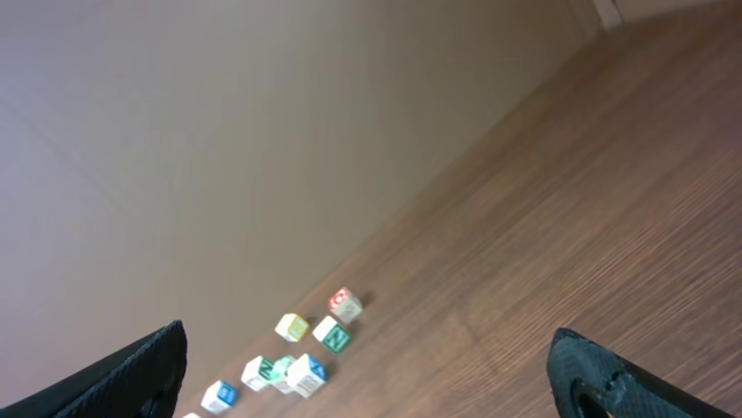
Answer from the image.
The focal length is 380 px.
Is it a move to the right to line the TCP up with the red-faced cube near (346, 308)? No.
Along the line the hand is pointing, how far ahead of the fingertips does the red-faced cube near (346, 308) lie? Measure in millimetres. 315 millimeters.
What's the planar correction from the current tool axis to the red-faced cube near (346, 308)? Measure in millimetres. 29 millimeters to the left / 247 millimeters down.
